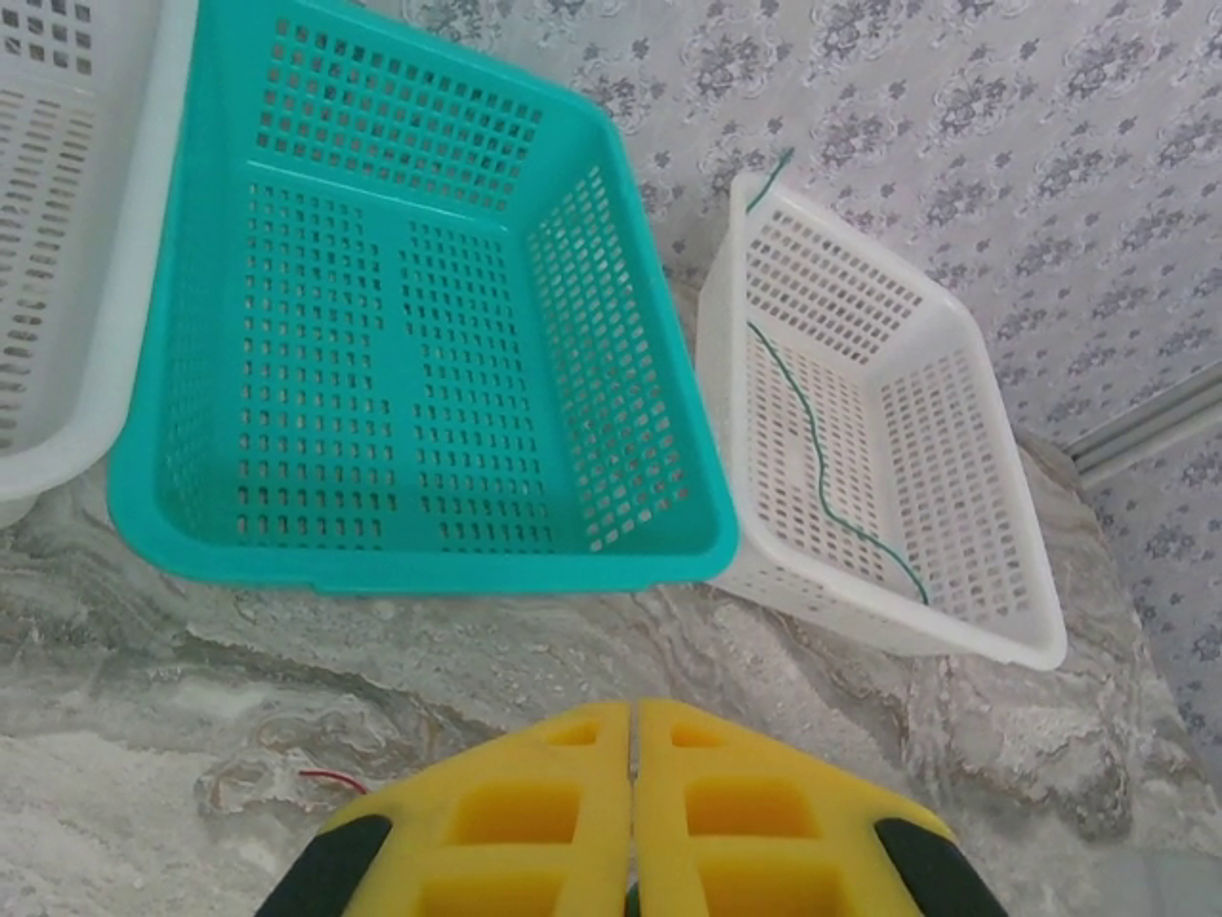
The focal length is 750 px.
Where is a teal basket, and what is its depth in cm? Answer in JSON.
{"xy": [417, 383], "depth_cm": 44.4}
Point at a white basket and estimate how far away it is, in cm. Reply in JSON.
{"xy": [884, 354], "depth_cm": 68.1}
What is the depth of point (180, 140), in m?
0.32
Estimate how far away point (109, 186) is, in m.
0.40
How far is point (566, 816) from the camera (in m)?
0.07
